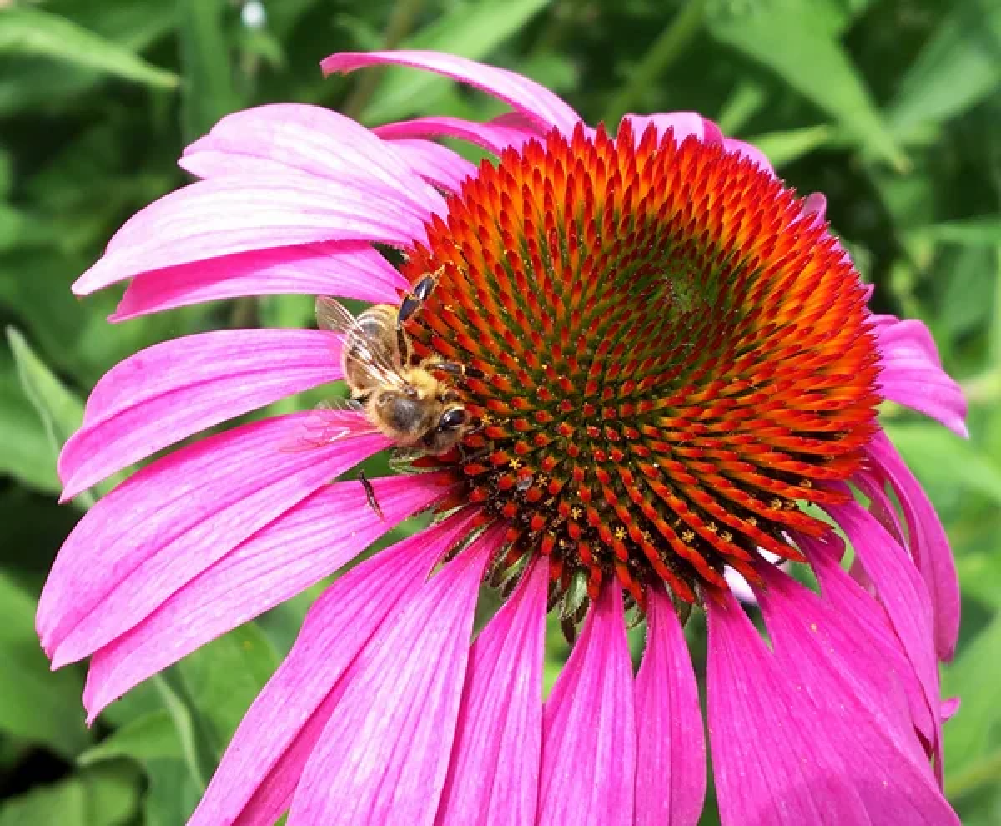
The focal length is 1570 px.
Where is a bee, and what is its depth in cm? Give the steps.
Location: (397, 374)
Endpoints: (327, 297), (447, 449)
Size in the image = √((447 − 327)² + (449 − 297)²) = 194 px
Actual size ≈ 1.4 cm
Distance = focal length × actual size ÷ size in the image = 1570 × 1.4 ÷ 194 = 11.3 cm
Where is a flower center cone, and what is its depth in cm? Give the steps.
Location: (646, 357)
Endpoints: (506, 154), (786, 558)
Size in the image = √((786 − 506)² + (558 − 154)²) = 492 px
Actual size ≈ 3.8 cm
Distance = focal length × actual size ÷ size in the image = 1570 × 3.8 ÷ 492 = 12.1 cm
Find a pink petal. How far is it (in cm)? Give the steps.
Location: (257, 578)
Endpoints: (84, 691), (437, 474)
Size in the image = √((437 − 84)² + (691 − 474)²) = 414 px
Actual size ≈ 2.9 cm
Distance = focal length × actual size ÷ size in the image = 1570 × 2.9 ÷ 414 = 11.0 cm
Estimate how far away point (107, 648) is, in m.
0.108
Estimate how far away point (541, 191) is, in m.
0.127
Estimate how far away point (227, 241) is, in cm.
11.5
